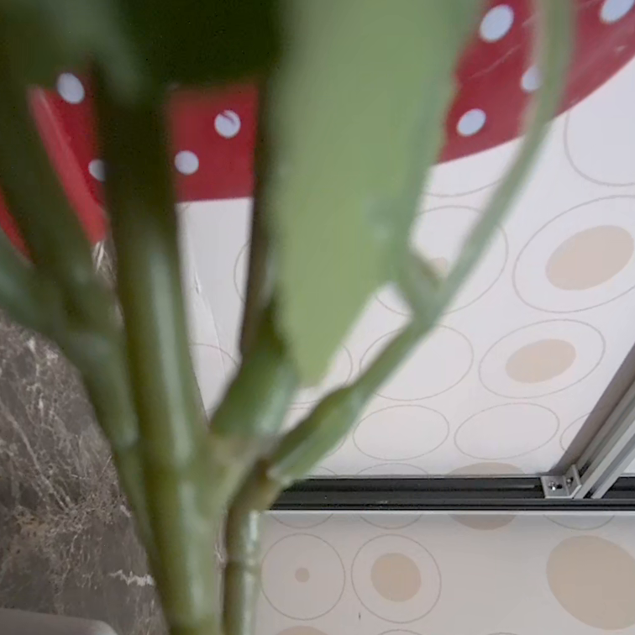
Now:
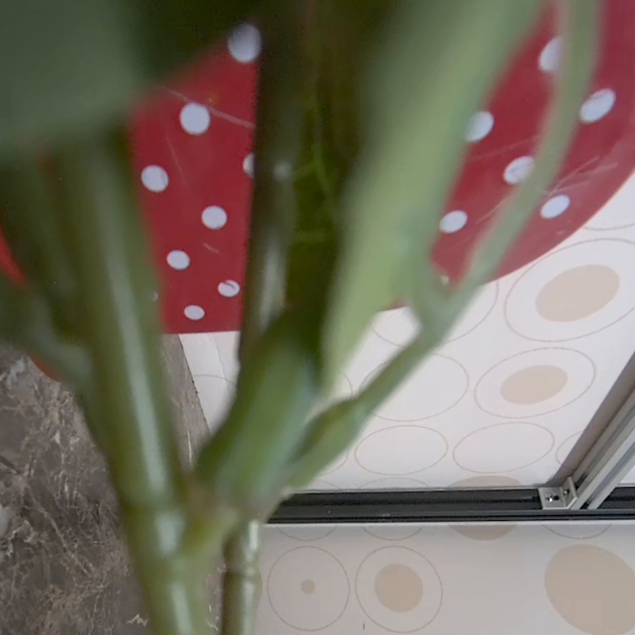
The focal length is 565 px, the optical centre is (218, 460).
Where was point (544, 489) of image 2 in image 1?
[547, 477]
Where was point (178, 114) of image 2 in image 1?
out of view
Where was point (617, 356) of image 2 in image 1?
[628, 330]
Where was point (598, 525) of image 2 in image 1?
[602, 516]
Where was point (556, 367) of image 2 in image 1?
[565, 341]
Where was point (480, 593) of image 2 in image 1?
[480, 583]
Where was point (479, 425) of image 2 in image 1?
[482, 405]
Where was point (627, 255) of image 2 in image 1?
out of view
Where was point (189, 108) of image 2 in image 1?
out of view
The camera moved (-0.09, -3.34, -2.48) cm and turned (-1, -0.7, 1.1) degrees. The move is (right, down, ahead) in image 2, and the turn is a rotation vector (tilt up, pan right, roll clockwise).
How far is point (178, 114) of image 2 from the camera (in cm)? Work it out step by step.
Same point in image 1: out of view, so can't triangulate
Depth by eye ≈ 11.9 cm
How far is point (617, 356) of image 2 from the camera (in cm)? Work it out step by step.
Same point in image 1: (628, 330)
Lens distortion: small, but non-square pixels can throw off triangulation
Depth by eye ≈ 50.9 cm
